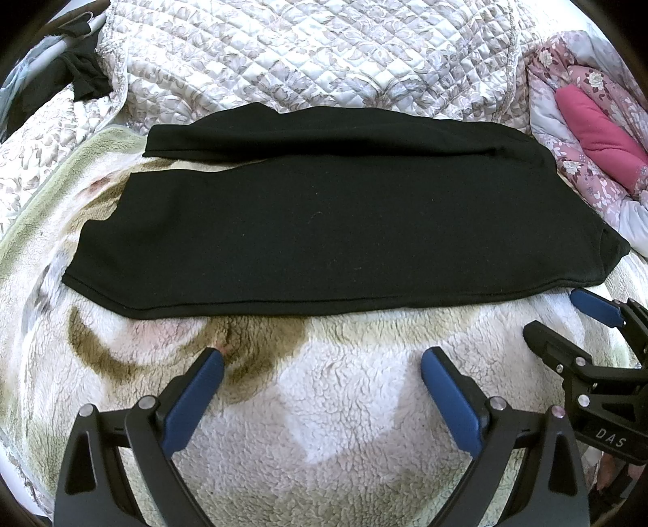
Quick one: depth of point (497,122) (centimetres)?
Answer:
36.3
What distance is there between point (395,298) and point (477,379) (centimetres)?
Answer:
6.0
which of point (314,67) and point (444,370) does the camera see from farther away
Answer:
point (314,67)
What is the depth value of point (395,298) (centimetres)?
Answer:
12.3
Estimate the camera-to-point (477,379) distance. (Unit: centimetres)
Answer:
9.7
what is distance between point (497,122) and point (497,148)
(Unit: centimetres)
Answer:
28.8
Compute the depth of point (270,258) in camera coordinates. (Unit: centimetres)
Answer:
14.1
